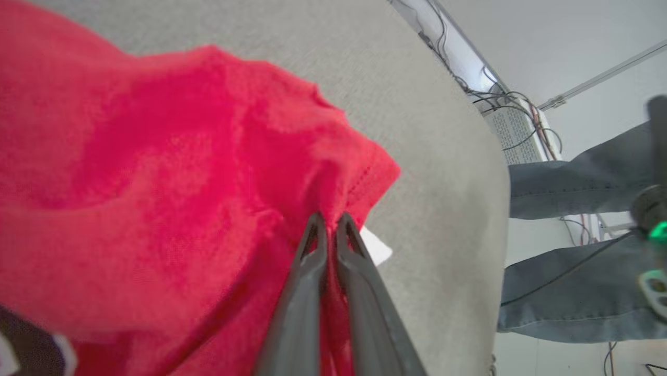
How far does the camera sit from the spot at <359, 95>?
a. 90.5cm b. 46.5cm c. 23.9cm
c. 23.9cm
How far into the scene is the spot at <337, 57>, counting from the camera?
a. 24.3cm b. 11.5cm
a. 24.3cm
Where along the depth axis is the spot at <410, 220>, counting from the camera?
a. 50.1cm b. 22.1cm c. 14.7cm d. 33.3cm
b. 22.1cm
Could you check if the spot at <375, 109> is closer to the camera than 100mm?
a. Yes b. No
b. No
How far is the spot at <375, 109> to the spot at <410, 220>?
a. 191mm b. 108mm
b. 108mm
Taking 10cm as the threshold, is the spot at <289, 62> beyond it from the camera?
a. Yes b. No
a. Yes
